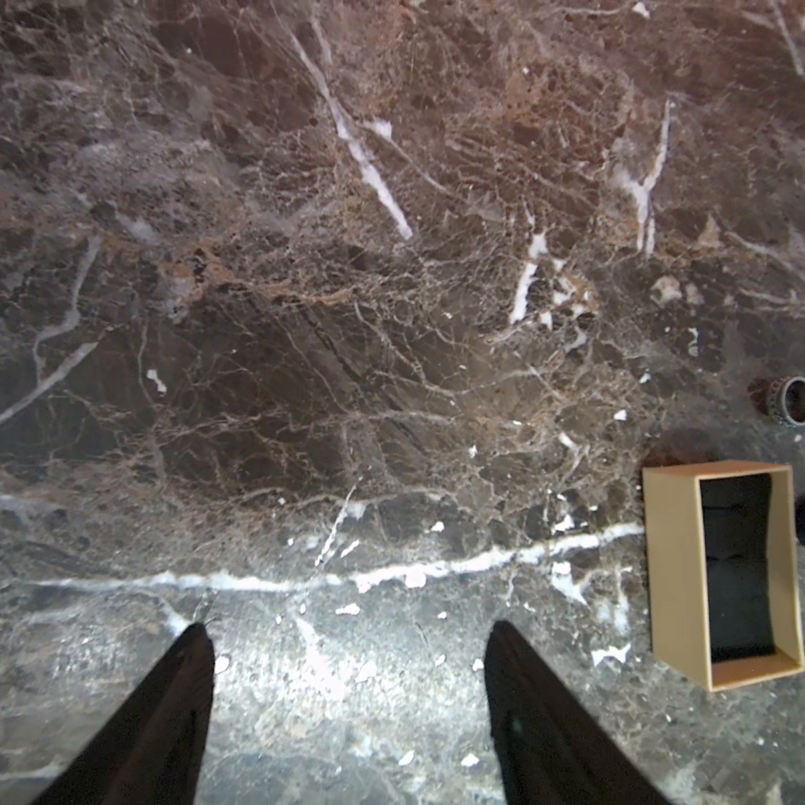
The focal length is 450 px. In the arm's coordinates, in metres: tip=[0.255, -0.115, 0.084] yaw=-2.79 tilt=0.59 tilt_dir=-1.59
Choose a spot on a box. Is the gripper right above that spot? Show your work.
Box: at (743, 610)
Where the gripper would land: (298, 554)
Gap right in the picture ≈ 0.180 m
Gap up in the picture ≈ -0.029 m
Picture right, in the arm's axes = (cos(yaw), sin(yaw)) = (cos(-2.79), sin(-2.79)) = (-0.939, -0.344)
Picture up, in the arm's axes = (-sin(yaw), cos(yaw)) = (0.344, -0.939)
Move = gap right × picture right + gap up × picture up = 0.180 × (-0.939, -0.344) + (-0.029) × (0.344, -0.939) = (-0.179, -0.035) m
Goal = tip + move = (0.255, -0.115) + (-0.179, -0.035) = (0.076, -0.150) m
Distance to move = √((-0.179)² + (-0.035)²) = 0.182 m
Lined up (within 0.02 m)? 0.182 ≥ 0.02, so no
